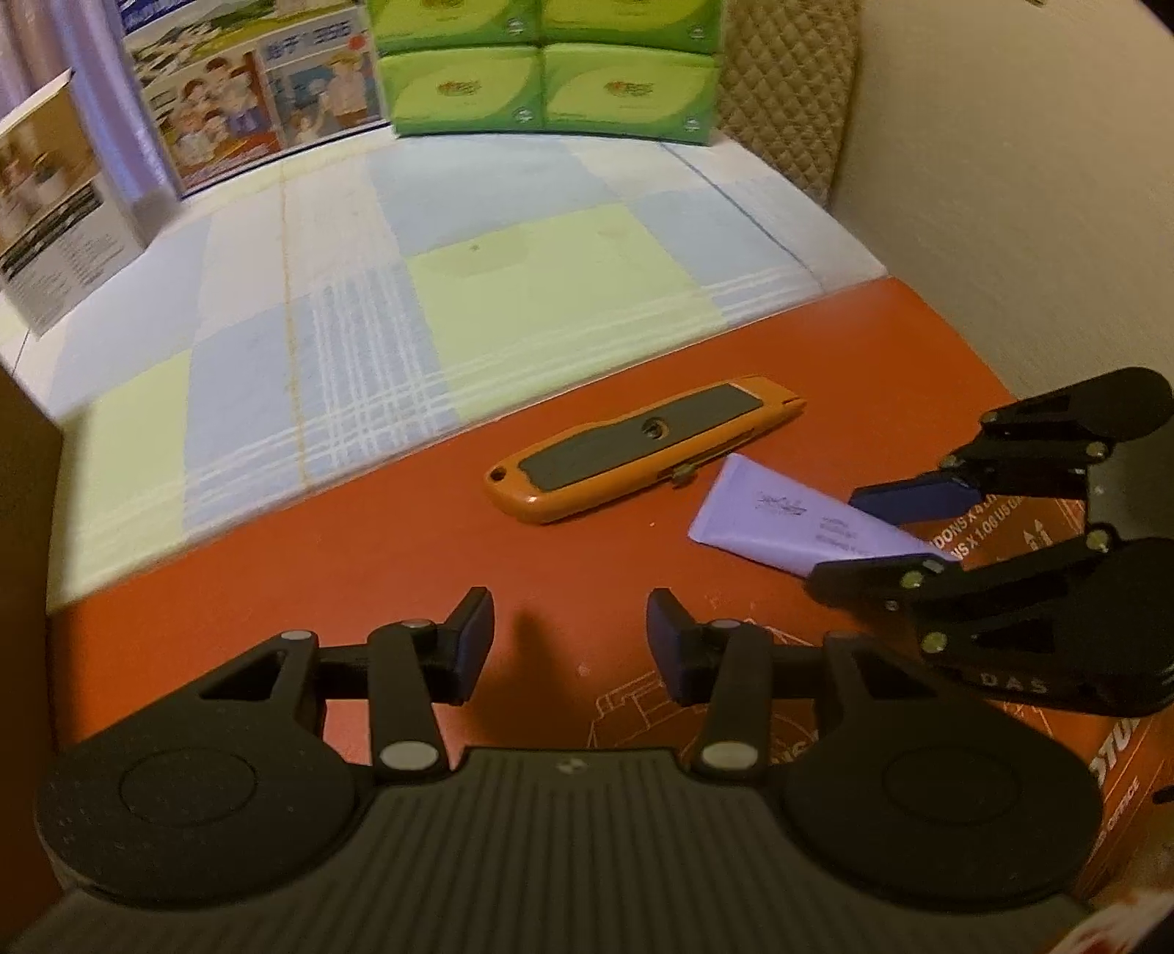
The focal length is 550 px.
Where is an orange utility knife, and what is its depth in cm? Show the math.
Location: (588, 465)
Edge pixels: (635, 412), (657, 481)
Span in the image = sqrt((657 - 635)^2 + (481 - 412)^2) = 72 px
Actual span ≈ 3.0 cm
Distance = focal length * actual span / span in the image = 550 * 3.0 / 72 = 22.9 cm
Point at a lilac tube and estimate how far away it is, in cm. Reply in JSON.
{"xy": [760, 514], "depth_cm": 20.7}
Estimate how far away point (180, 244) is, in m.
0.34
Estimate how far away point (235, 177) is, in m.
0.39
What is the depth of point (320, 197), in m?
0.35
